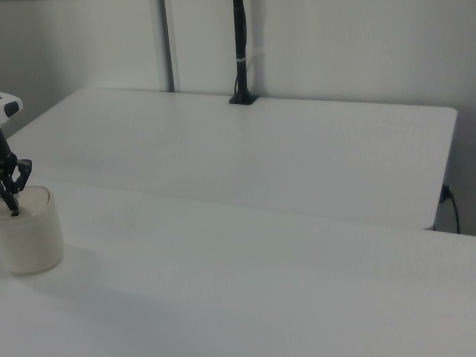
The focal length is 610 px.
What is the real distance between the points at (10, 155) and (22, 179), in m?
0.053
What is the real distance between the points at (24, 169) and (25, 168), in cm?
0.3
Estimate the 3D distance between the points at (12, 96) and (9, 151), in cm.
9.8
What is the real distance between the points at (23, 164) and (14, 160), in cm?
1.9
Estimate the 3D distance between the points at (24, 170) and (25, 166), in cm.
0.8
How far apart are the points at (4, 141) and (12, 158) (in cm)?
3.7
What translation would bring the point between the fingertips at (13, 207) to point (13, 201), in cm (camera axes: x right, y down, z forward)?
0.5, -1.1, -2.3
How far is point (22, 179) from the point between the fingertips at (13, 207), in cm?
8.2
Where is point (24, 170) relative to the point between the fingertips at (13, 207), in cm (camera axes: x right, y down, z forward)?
3.7, -6.6, -6.9
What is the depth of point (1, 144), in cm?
106.9
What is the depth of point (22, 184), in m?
1.137
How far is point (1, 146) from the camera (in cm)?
106.9
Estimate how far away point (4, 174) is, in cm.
110.9
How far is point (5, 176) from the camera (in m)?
1.115
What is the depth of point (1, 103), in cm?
104.4
